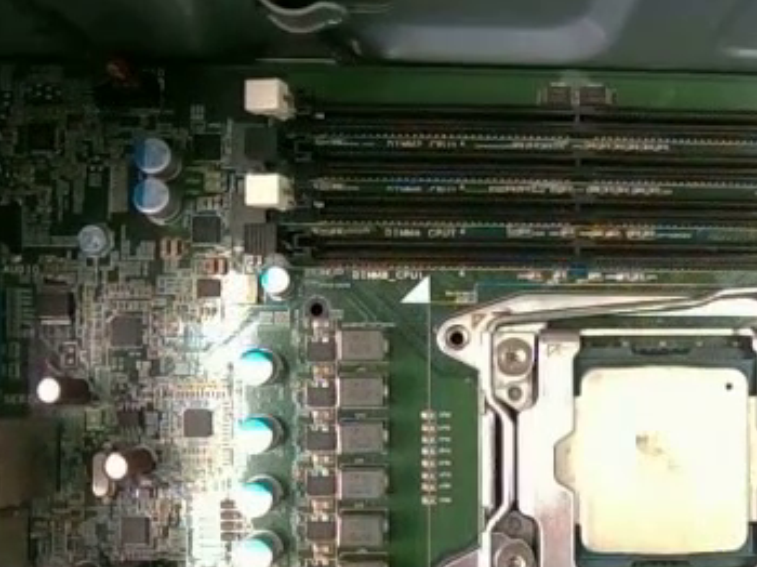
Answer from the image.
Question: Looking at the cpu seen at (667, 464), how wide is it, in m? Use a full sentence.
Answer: Side to side, the width of the cpu seen at (667, 464) is about 0.045 m.

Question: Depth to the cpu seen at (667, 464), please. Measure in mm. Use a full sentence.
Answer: The estimated depth of the cpu seen at (667, 464) from the camera is 196 mm.

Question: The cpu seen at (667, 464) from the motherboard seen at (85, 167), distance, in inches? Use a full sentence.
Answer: The distance of the cpu seen at (667, 464) from the motherboard seen at (85, 167) is about 5.9 in.

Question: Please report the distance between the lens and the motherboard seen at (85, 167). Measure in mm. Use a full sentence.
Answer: The distance between the lens and the motherboard seen at (85, 167) is 197 mm.

